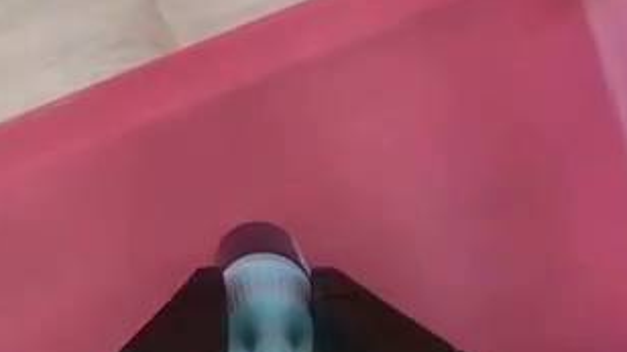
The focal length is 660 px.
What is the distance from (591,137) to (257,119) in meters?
0.097

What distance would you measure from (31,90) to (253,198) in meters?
0.066

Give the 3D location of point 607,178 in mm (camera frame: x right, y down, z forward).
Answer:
(84, 1, 206)

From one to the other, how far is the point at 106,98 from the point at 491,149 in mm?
108

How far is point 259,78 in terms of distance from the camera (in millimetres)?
180

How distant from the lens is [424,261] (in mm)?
196

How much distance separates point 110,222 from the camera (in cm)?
17.4

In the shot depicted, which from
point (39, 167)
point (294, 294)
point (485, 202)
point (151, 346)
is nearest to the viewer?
point (151, 346)

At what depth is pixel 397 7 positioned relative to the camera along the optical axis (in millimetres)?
187

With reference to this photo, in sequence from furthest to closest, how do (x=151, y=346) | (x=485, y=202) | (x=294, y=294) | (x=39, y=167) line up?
(x=485, y=202)
(x=39, y=167)
(x=294, y=294)
(x=151, y=346)

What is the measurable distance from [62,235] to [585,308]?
0.154 meters

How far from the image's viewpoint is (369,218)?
0.191m

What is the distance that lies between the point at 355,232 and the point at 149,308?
61 mm

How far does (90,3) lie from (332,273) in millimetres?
106

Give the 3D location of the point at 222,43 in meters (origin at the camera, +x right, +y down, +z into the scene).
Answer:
(-0.025, -0.035, 0.177)

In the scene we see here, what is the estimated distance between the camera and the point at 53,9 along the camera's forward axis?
166 millimetres

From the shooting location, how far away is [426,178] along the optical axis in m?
0.194

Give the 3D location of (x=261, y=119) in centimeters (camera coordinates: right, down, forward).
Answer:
(-1.5, -1.5, 18.1)

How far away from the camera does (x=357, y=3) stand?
18.4 cm

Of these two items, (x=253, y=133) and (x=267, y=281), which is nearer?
(x=267, y=281)

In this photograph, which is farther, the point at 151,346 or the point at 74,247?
the point at 74,247

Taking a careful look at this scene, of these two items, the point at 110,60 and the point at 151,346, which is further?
the point at 110,60

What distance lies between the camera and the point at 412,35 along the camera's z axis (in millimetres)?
189
